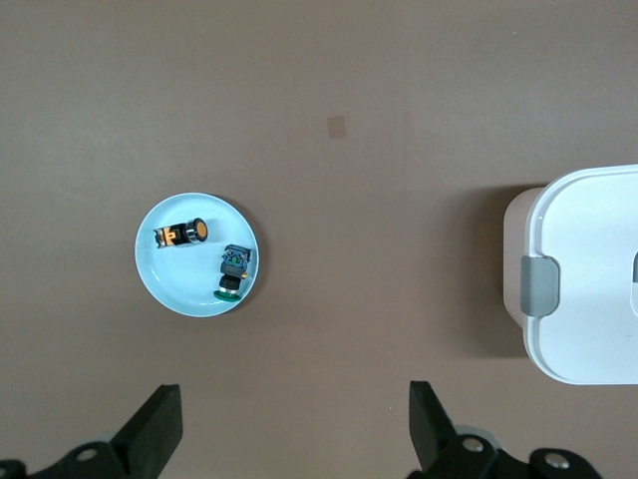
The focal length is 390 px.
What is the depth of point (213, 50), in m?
0.527
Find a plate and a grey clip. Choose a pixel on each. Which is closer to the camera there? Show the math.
Plate: at (159, 285), depth ≈ 58.1 cm
Grey clip: at (540, 285), depth ≈ 40.0 cm
Depths: 40.0 < 58.1
Answer: grey clip
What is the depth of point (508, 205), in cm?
52.7
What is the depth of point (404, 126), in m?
0.528
